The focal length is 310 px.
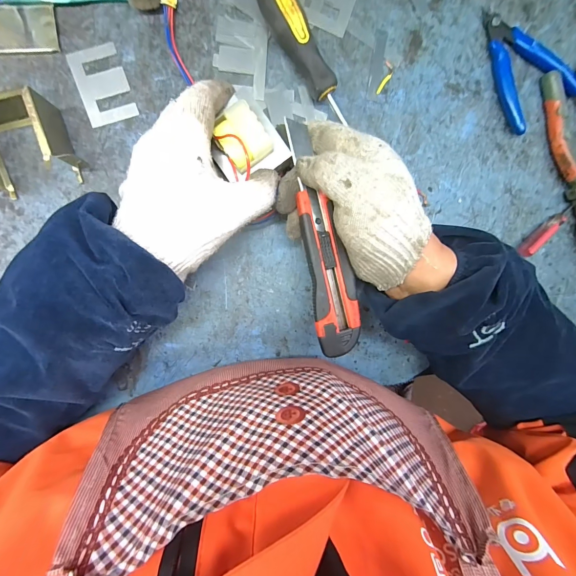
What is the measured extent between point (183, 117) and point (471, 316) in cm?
24.4

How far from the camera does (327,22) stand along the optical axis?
0.291 m

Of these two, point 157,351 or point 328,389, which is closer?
point 328,389

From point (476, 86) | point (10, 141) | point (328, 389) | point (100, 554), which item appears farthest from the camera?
point (476, 86)

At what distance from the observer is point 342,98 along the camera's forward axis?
0.299 metres

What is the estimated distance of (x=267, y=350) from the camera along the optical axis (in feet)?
1.032

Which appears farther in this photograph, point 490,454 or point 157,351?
point 157,351

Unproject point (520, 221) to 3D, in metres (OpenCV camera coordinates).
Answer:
(0.246, -0.071, 0.327)

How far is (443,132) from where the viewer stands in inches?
12.17

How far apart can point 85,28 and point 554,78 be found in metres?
0.445

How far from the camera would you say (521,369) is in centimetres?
24.6

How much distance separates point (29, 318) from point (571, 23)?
55.2 cm

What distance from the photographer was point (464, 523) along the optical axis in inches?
6.82

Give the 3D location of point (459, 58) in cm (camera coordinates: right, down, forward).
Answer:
(17.1, -22.9, 30.5)

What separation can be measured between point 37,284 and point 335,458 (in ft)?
0.691

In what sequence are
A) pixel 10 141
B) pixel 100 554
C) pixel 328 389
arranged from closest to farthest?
pixel 100 554
pixel 328 389
pixel 10 141

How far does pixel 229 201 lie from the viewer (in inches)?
8.82

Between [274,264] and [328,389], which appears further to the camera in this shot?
[274,264]

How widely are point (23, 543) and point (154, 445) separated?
6.8cm

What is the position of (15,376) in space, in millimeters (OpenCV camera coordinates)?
(-180, 58, 204)

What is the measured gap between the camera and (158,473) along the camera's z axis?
18.0cm

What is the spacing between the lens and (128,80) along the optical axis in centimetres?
28.0
